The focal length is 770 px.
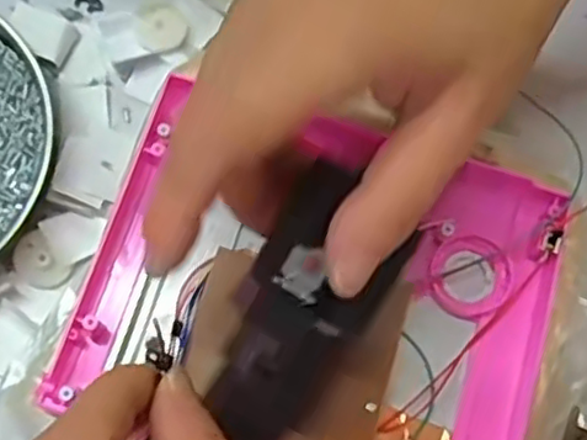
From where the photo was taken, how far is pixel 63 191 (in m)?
0.31

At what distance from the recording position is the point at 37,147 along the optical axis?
1.015 ft

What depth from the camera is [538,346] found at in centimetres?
28.8

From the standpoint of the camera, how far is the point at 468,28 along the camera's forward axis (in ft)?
0.63

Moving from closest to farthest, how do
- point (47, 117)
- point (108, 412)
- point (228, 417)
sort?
point (108, 412)
point (228, 417)
point (47, 117)

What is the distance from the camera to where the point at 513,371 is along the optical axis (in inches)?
11.26

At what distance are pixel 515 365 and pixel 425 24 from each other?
151 mm

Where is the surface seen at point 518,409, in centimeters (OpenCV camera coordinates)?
(8.2, 6.9, 28.2)

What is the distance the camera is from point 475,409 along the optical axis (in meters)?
0.28

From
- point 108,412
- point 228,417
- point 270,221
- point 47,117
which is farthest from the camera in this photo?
point 47,117

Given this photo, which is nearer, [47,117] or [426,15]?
[426,15]

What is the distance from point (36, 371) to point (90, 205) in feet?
0.24

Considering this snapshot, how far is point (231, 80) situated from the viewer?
18.4 centimetres

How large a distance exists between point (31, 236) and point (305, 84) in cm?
17.2

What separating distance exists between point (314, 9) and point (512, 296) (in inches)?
6.10

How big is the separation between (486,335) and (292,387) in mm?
78

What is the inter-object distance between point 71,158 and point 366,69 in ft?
0.57

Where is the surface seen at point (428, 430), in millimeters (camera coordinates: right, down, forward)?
(48, 75, 276)

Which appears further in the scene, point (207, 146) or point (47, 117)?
point (47, 117)

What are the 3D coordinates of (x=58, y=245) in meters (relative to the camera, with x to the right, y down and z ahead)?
(-0.094, 0.010, 0.312)

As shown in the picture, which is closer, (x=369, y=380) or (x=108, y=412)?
(x=108, y=412)

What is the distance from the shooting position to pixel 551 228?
0.943ft

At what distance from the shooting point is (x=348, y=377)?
27.3cm
